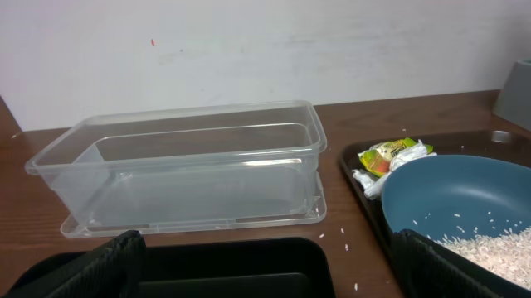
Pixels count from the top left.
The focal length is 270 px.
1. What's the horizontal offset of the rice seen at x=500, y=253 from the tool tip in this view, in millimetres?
Right by 224 mm
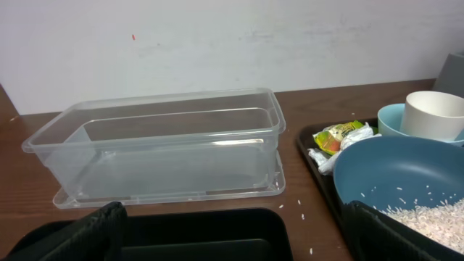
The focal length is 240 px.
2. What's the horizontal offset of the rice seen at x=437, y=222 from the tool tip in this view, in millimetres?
Right by 223 mm
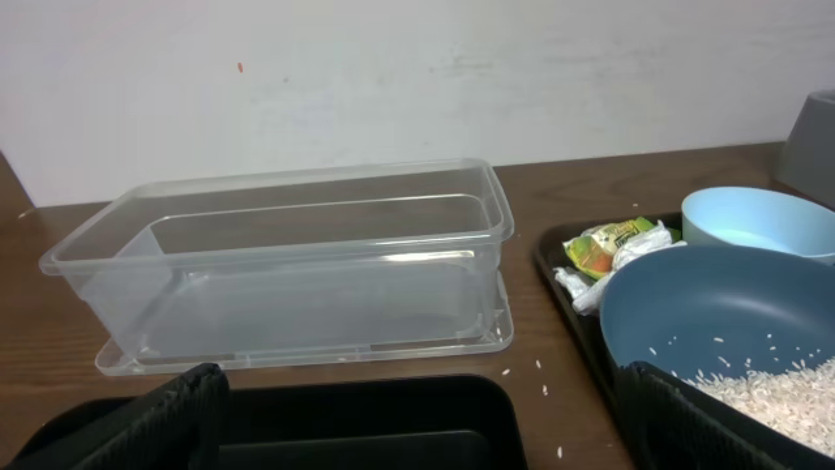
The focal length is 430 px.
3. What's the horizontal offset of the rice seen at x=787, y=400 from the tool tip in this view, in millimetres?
Right by 223 mm
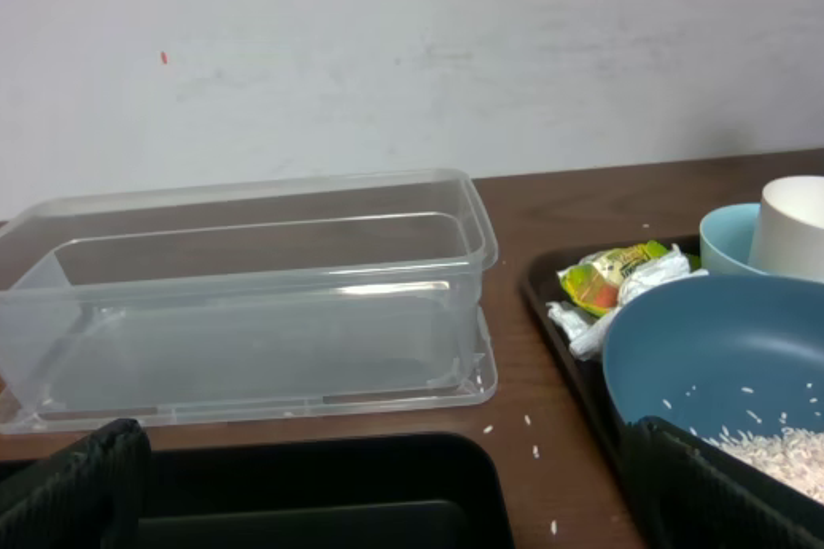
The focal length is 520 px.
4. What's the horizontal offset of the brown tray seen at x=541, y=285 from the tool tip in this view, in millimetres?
Right by 125 mm
